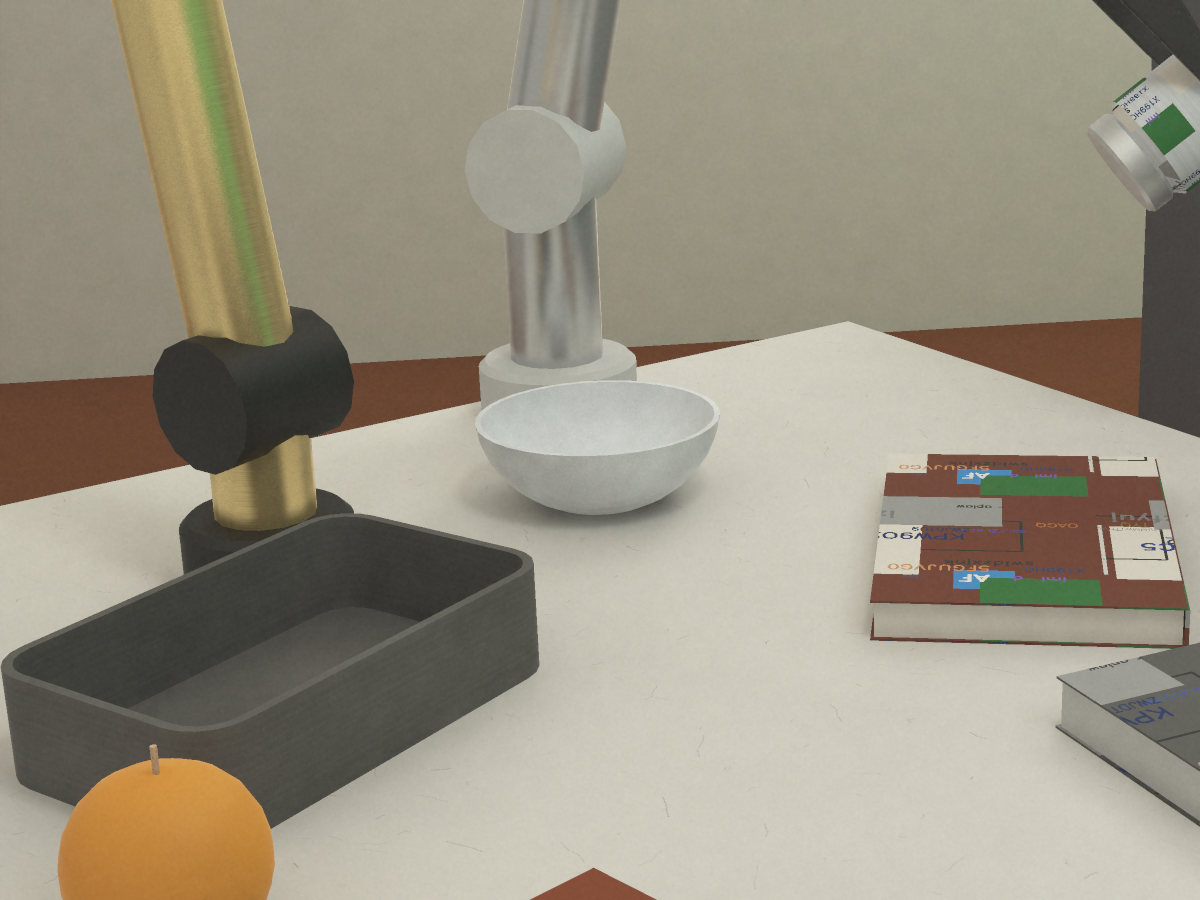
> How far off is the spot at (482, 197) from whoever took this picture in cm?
In this image, the depth of the spot at (482, 197) is roughly 124.6 centimetres.
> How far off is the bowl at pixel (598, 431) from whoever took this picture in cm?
In this image, the depth of the bowl at pixel (598, 431) is roughly 121.3 centimetres.
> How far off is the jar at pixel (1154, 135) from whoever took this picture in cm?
In this image, the depth of the jar at pixel (1154, 135) is roughly 111.5 centimetres.
